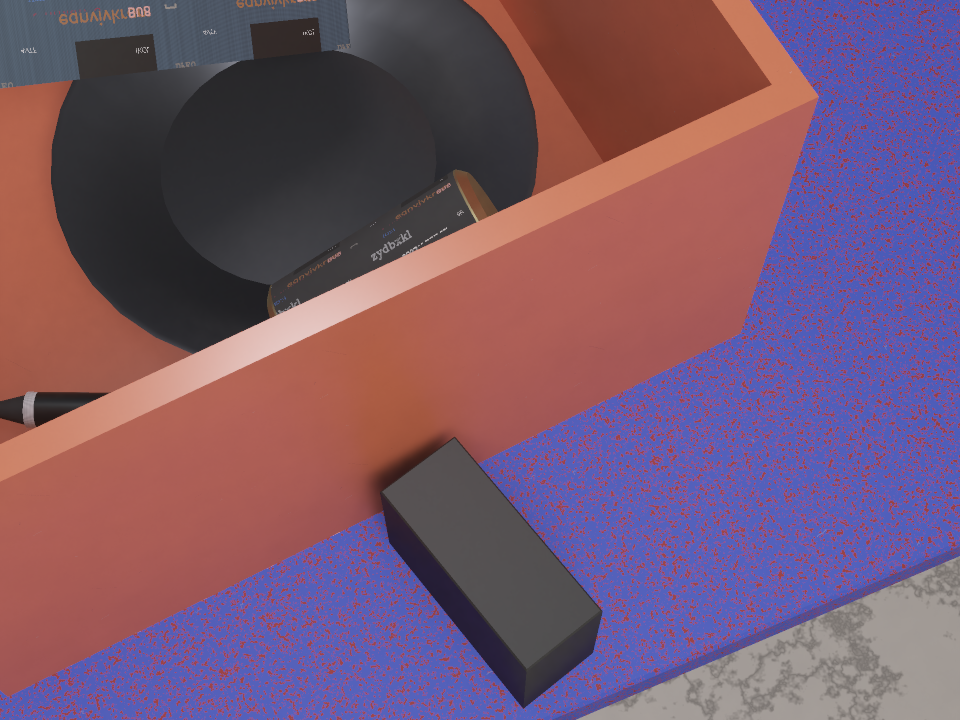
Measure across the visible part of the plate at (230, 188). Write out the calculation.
Actual span: about 25.2 cm
Endpoints: (65, 237), (531, 100)
Apparent span = sqrt((531 - 65)^2 + (237 - 100)^2) = 486 px
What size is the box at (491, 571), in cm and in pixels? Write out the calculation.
Actual span: about 11.9 cm
Endpoints: (409, 470), (570, 669)
Apparent span = sqrt((570 - 409)^2 + (669 - 470)^2) = 256 px
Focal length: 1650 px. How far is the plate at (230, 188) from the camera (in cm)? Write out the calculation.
Distance = focal length * actual span / apparent span = 1650 * 25.2 / 486 = 85.6 cm
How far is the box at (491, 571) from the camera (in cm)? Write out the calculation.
Distance = focal length * actual span / apparent span = 1650 * 11.9 / 256 = 76.7 cm
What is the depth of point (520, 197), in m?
0.849
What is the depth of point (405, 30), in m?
0.902
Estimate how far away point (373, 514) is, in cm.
80.3
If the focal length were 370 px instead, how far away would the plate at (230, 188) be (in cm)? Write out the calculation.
Distance = focal length * actual span / apparent span = 370 * 25.2 / 486 = 19.2 cm
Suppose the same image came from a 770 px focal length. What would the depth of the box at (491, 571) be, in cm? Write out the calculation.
Distance = focal length * actual span / apparent span = 770 * 11.9 / 256 = 35.8 cm
